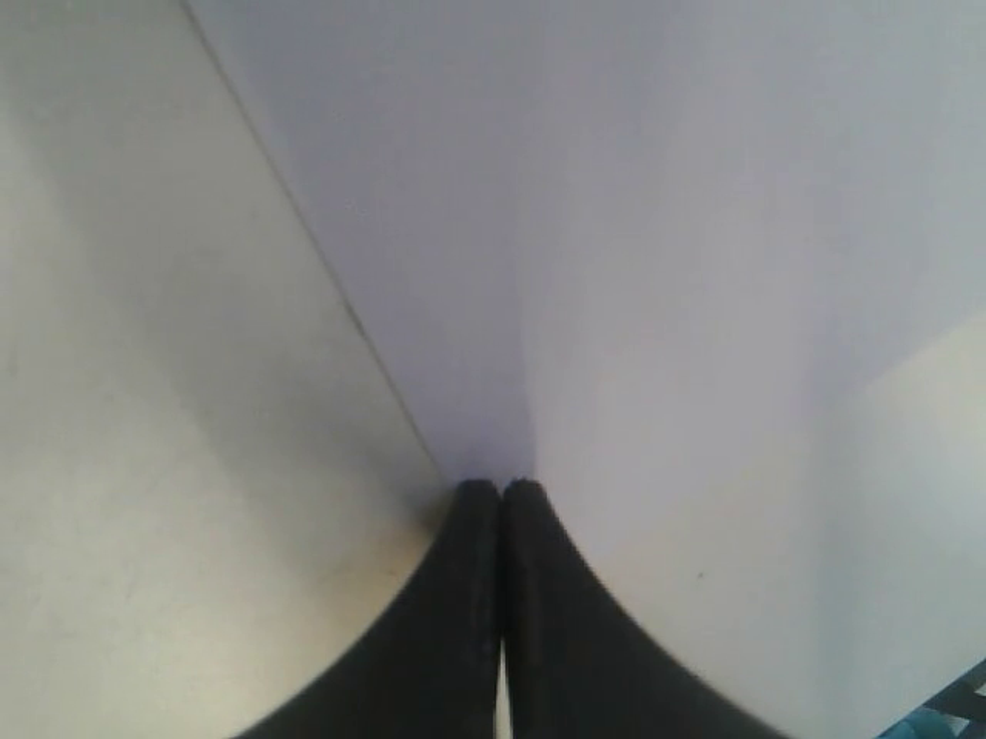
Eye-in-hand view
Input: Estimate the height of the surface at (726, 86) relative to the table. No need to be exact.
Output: 0 cm
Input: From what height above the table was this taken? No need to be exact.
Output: 9 cm
